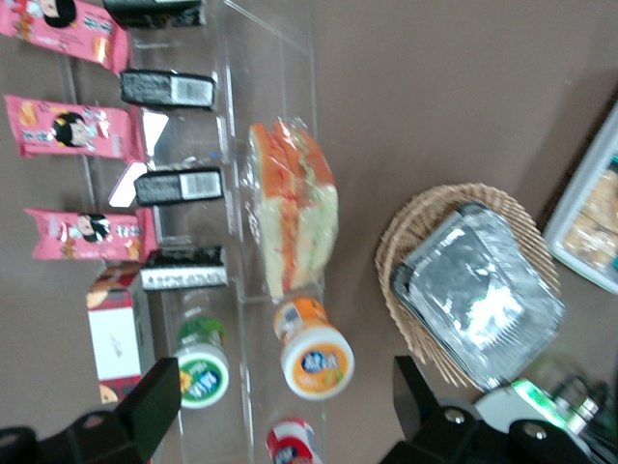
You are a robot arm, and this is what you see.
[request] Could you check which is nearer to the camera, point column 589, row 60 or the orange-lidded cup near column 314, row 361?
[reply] The orange-lidded cup near column 314, row 361
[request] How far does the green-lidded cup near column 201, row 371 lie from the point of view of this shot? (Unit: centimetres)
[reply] 32.6 centimetres
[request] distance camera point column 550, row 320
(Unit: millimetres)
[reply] 514 millimetres
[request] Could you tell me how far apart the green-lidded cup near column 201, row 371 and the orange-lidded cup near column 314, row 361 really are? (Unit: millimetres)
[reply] 113 millimetres
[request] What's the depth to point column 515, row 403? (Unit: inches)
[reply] 23.2 inches
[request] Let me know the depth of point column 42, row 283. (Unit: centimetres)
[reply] 43.8 centimetres
